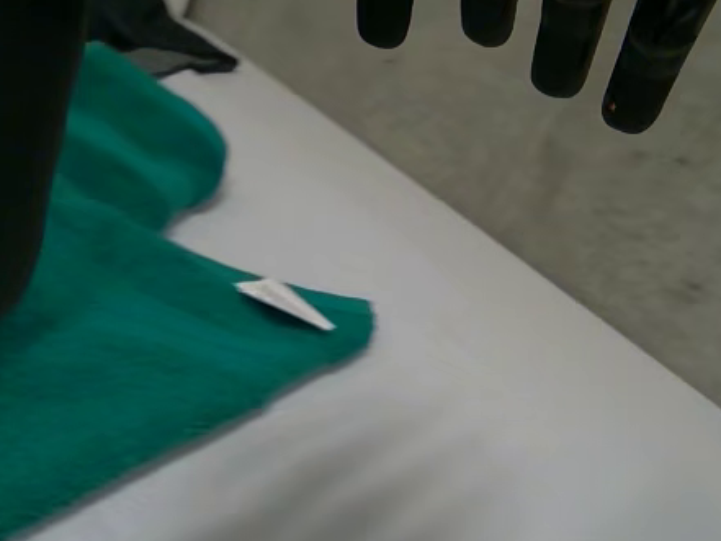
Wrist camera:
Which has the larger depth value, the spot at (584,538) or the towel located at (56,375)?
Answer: I'd go with the spot at (584,538).
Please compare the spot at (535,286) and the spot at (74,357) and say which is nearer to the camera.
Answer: It's the spot at (74,357).
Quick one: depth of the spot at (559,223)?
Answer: The camera is 66.7 centimeters from the spot at (559,223).
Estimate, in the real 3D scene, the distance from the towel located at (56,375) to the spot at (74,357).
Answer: Looks like 1.2 centimeters.
